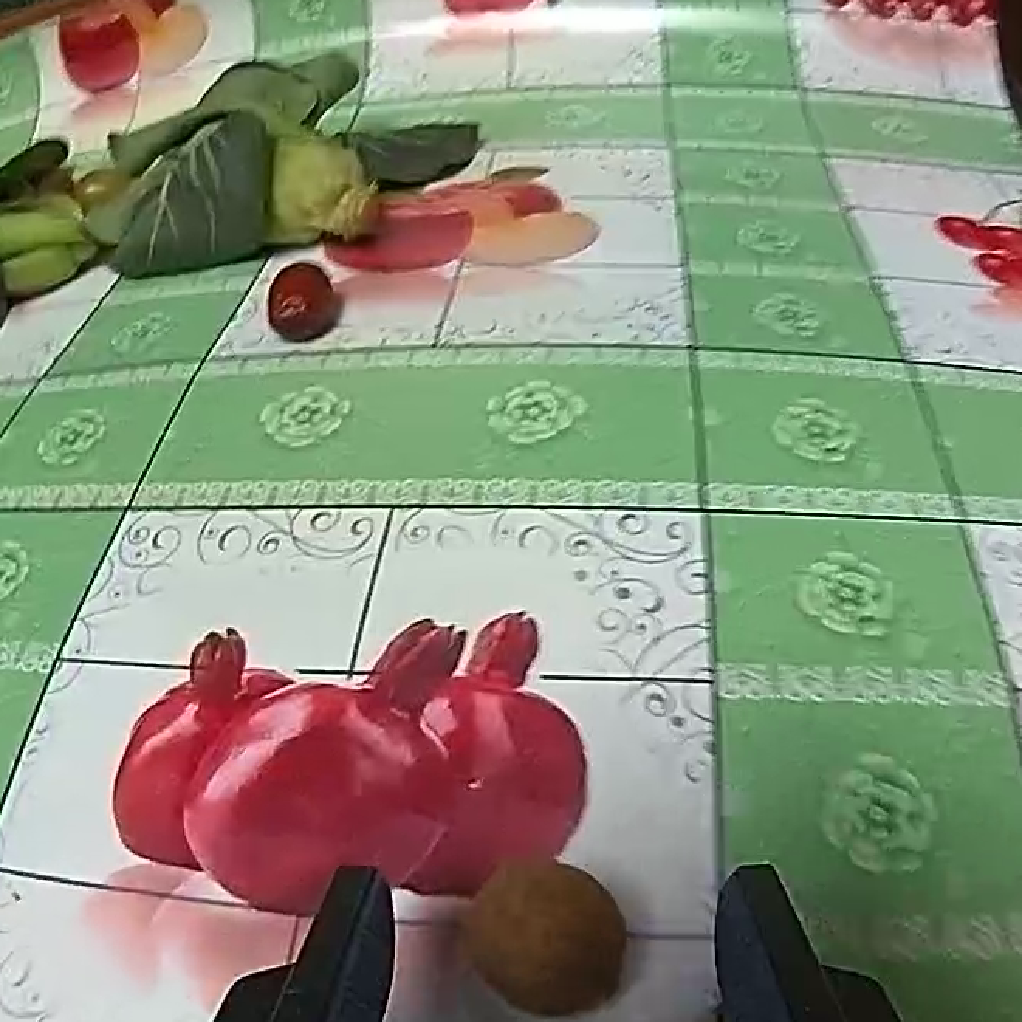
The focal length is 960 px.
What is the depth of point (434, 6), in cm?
37.5
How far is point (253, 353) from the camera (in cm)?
25.6
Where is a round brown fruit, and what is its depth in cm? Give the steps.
Position in the image: (544, 932)
Edge pixels: (463, 929), (624, 947)
Span in the image = √((624 - 463)² + (947 - 929)²) = 162 px
Physical span ≈ 2.4 cm
Depth = focal length · physical span / span in the image = 960 · 2.4 / 162 = 14.2 cm
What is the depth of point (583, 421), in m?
0.226
